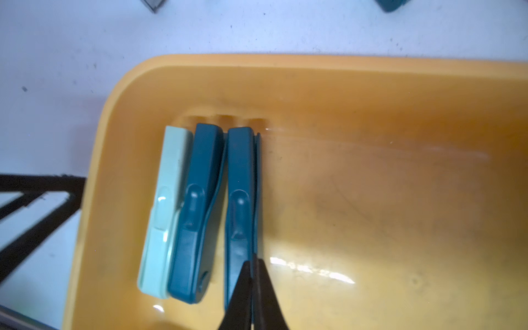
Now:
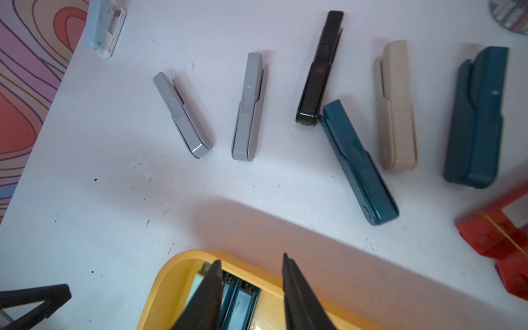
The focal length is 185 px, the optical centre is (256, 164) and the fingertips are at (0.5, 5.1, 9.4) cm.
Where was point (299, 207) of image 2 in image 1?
[296, 31]
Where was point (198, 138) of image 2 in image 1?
out of view
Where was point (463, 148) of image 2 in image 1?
out of view
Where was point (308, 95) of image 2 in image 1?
out of view
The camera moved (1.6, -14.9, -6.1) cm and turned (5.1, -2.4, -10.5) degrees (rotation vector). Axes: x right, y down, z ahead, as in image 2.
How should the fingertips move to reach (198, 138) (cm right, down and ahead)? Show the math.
Match in image 1: out of view, so can't triangulate
Depth by eye ≈ 26.5 cm
Right of the camera ≈ -8.4 cm
Down from the camera ≈ -3.5 cm
From the fingertips = (right, down, depth) − fingertips = (-8.4, -3.5, 26.5) − (0.5, 5.1, 9.4) = (-8.9, -8.6, 17.1) cm
Between the fingers? no
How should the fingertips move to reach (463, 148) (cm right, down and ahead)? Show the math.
Match in image 1: out of view, so can't triangulate
Depth by eye ≈ 19.3 cm
Right of the camera = (x − centre x) × depth ÷ focal length = (463 − 256) × 19.3 ÷ 185 = 21.6 cm
Down from the camera = (y − centre y) × depth ÷ focal length = (148 − 164) × 19.3 ÷ 185 = -1.7 cm
From the fingertips = (right, down, depth) − fingertips = (21.6, -1.7, 19.3) − (0.5, 5.1, 9.4) = (21.1, -6.8, 9.9) cm
Between the fingers? no
